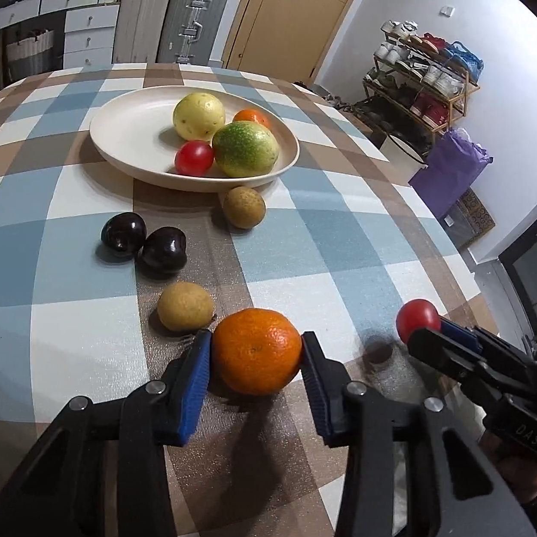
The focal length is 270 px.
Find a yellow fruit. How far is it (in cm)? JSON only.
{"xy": [185, 305], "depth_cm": 11.6}
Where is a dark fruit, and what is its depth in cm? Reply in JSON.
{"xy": [123, 233], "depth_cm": 12.9}
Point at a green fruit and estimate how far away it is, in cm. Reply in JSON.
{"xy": [245, 148], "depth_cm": 17.7}
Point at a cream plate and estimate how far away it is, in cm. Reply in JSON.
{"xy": [133, 132], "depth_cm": 20.8}
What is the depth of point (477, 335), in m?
0.135
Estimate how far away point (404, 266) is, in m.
0.227
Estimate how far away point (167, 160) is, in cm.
20.0
